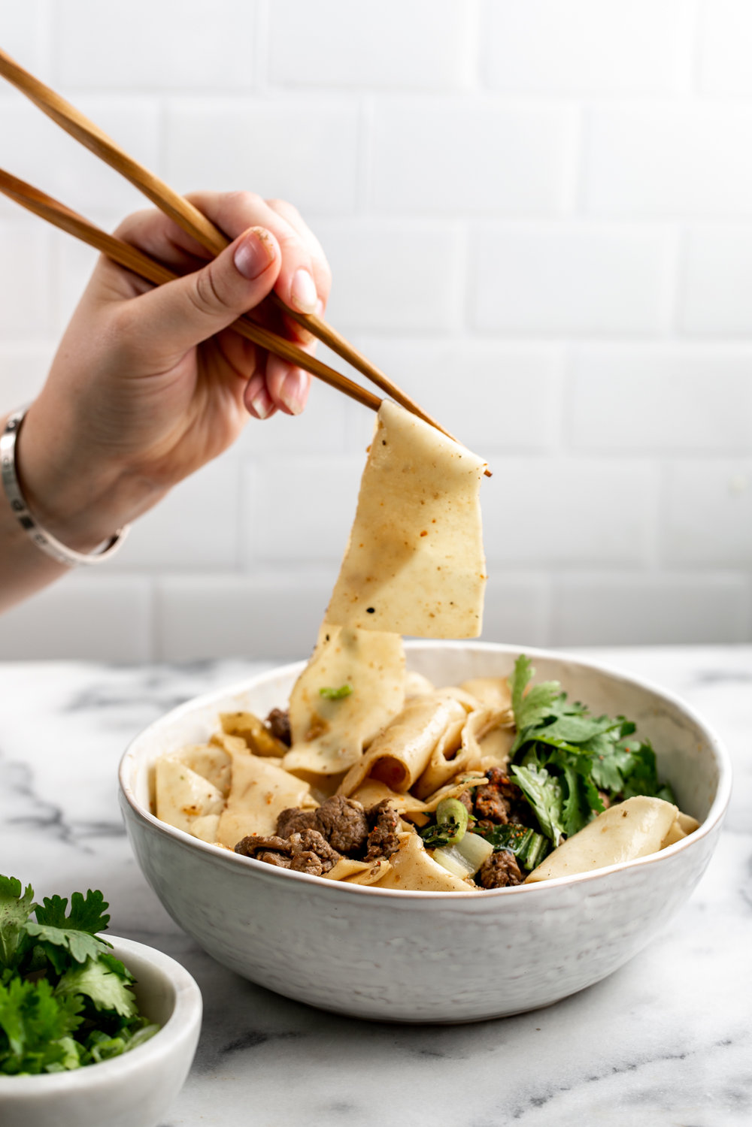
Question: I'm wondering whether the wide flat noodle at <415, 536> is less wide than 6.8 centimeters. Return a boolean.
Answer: true

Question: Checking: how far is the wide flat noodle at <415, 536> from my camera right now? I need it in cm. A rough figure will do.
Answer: 50 centimeters

